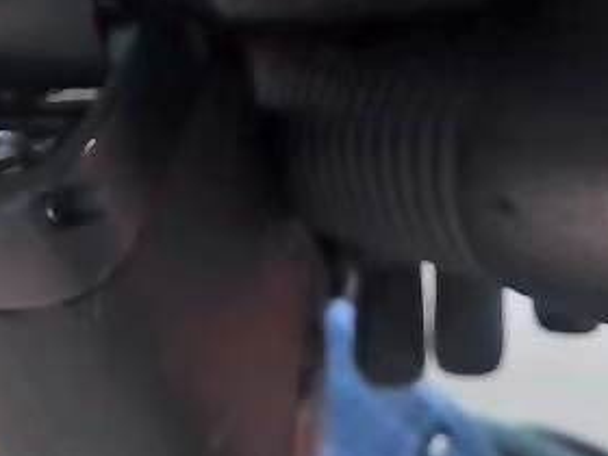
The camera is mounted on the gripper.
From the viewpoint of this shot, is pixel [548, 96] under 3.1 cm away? No.
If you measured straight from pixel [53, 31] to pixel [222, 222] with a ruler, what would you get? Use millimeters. 22 mm
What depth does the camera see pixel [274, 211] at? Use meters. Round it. About 0.07 m from the camera.
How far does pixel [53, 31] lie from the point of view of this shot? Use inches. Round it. Pixel [53, 31] sits about 2 in away.
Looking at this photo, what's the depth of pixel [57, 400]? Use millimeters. The camera is 66 mm from pixel [57, 400].
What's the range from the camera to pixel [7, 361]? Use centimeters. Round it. I'd estimate 6 cm.
